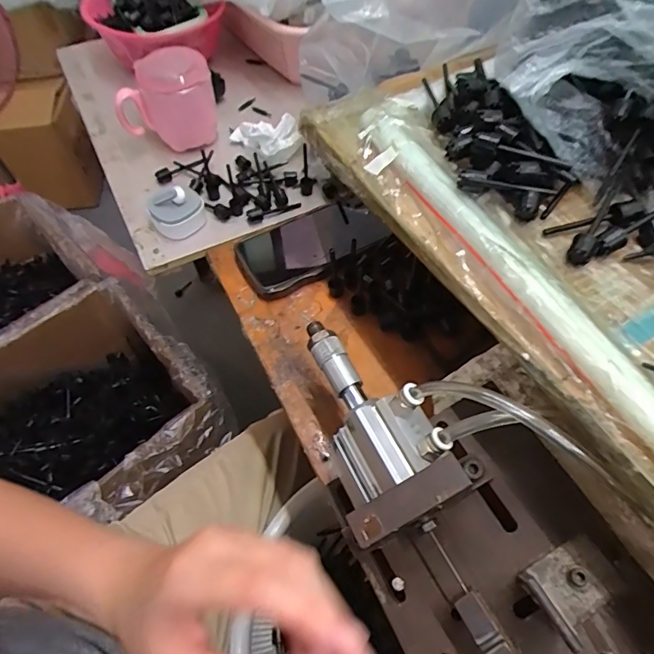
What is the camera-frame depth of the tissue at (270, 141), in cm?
54.7
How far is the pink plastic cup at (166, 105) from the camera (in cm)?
53.7
